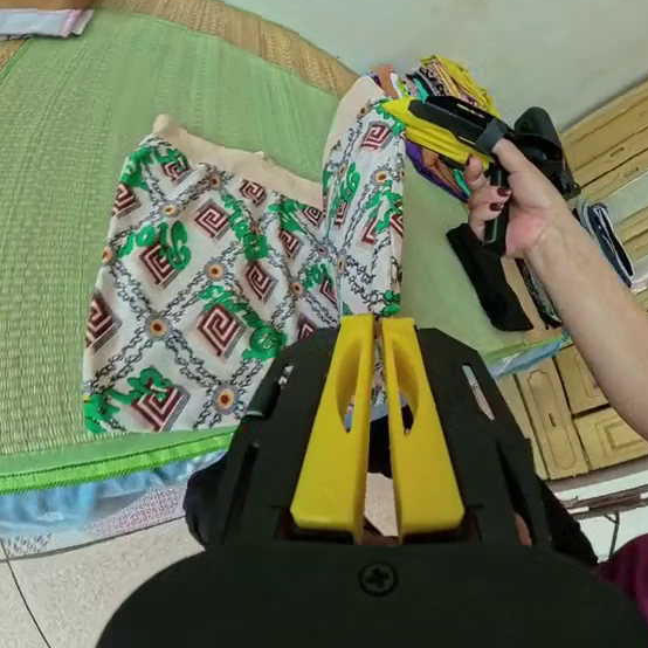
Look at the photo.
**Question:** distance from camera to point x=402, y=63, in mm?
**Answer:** around 1217 millimeters

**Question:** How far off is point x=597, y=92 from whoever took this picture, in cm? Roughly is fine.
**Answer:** around 124 centimeters

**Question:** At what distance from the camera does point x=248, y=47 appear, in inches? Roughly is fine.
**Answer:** around 33 inches

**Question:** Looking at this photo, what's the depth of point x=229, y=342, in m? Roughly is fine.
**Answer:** around 0.42 meters

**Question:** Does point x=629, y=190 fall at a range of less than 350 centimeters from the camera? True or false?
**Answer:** true

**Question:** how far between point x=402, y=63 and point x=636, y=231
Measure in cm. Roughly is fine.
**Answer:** around 188 centimeters

